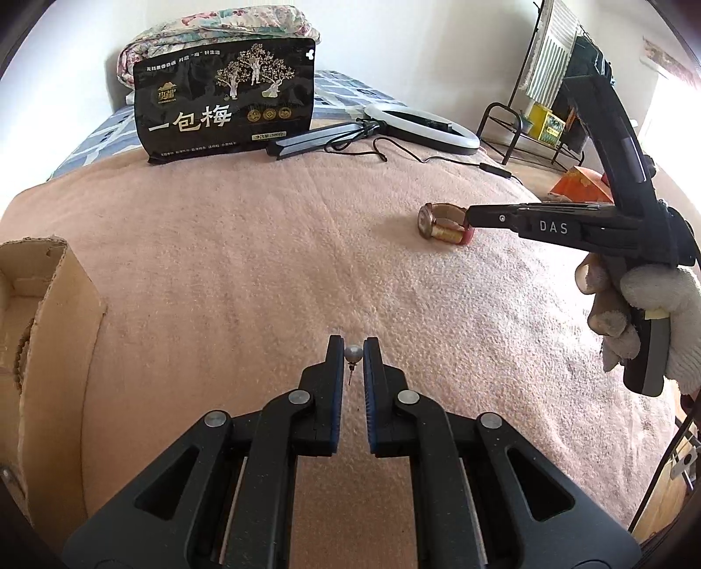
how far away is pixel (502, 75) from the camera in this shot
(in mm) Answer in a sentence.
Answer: Pixel (502, 75) sits about 1450 mm away.
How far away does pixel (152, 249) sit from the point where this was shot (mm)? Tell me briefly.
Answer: Maybe 180 mm.
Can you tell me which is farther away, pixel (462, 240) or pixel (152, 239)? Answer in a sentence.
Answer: That's pixel (462, 240).
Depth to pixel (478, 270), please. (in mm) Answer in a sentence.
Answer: Its depth is about 227 mm.
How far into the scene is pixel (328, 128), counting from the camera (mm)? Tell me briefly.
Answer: Roughly 334 mm.
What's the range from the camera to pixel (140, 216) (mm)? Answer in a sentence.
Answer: Pixel (140, 216) sits about 203 mm away.
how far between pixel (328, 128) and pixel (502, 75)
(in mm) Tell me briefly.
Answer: 2179 mm
